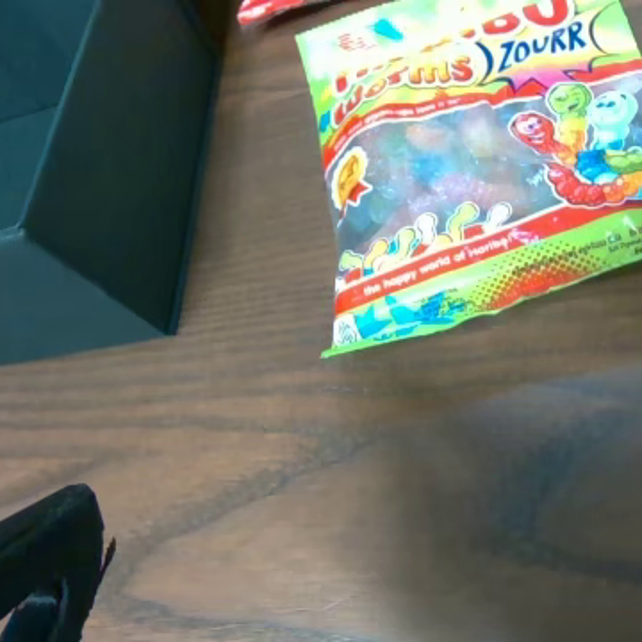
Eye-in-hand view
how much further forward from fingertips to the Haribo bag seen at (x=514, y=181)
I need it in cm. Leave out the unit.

13

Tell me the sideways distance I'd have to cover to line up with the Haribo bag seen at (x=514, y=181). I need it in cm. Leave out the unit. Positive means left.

-5

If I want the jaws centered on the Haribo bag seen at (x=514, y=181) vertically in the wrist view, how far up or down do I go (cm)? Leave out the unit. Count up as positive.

3

